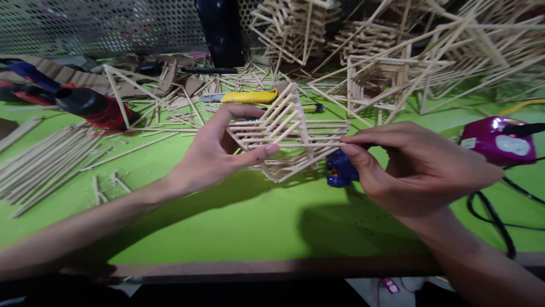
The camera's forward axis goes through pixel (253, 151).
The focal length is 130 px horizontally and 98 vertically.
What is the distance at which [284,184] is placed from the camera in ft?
0.73

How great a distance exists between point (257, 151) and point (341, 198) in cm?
19.1

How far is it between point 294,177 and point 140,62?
1.680 ft

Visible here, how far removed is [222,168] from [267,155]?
0.04 metres

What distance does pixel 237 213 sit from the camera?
210 mm

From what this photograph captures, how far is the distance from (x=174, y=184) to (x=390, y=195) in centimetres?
18.6

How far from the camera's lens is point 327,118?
0.27 meters

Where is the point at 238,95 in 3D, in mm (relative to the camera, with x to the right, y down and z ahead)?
(-33, -162, 288)

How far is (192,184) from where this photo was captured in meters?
0.12

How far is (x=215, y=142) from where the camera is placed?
0.12m

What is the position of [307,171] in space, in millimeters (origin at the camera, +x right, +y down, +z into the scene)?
(92, 46, 229)

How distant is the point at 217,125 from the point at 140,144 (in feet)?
0.80

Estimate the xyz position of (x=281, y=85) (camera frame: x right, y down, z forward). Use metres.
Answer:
(0.060, -0.193, 0.290)

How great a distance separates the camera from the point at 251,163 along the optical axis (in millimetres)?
116

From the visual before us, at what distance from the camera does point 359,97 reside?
0.886 feet

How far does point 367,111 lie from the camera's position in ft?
0.90

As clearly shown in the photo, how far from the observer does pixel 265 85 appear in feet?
1.02
